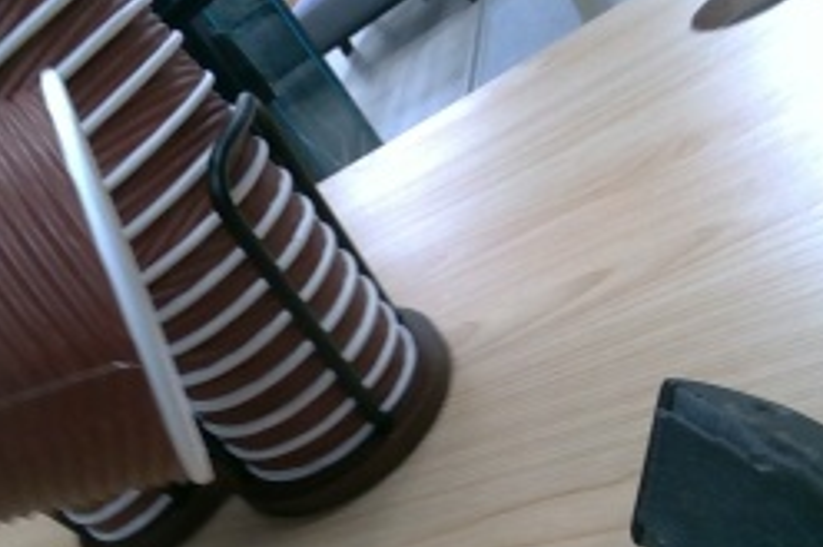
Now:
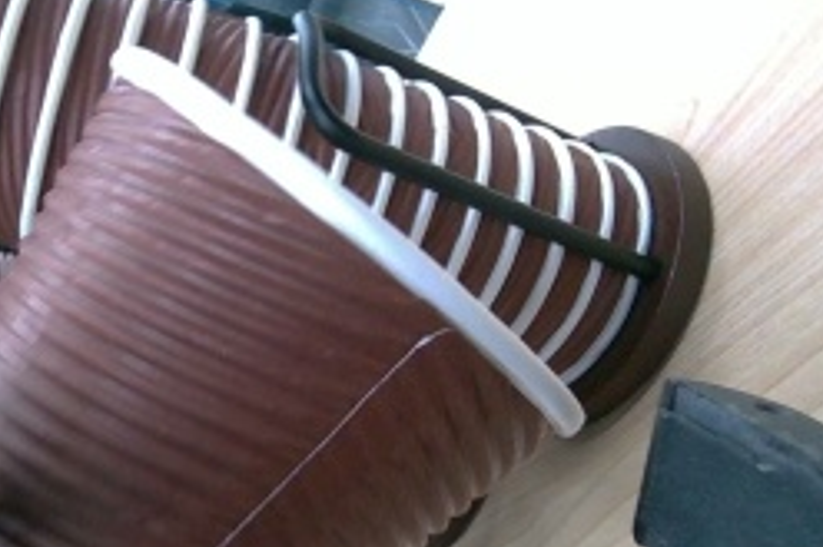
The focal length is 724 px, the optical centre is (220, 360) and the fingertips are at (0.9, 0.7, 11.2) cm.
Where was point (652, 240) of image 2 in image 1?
[396, 405]
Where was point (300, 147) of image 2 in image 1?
[184, 195]
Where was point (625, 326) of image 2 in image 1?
[347, 457]
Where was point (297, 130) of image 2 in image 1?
[191, 181]
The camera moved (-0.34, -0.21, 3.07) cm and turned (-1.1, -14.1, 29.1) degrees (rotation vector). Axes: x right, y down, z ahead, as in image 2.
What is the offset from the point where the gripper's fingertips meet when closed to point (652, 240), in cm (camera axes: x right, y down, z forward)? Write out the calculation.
In image 1: (396, 405)
Lens distortion: small
Without the rotation = (396, 405) rotated by (1.1, 14.1, -29.1) degrees = (589, 248)
Parallax in x = 589 - 652 = -63 px
Pixels from centre = 589 - 220 = 369 px
Depth = (focal length * move right - pixels from centre * move ahead) / parallax = (724 * (-0.34) - 369 * 3.07) / (-63) = (-246.16 - 1132.83) / (-63) = -1378.99 / (-63) = 21.9 cm
Right of the camera ≈ 13.2 cm
Down from the camera ≈ -3.7 cm
Offset = (right, down, depth) - fingertips = (13.2, -3.7, 21.9) - (0.9, 0.7, 11.2) = (12.3, -4.4, 10.7) cm
Between the fingers? no
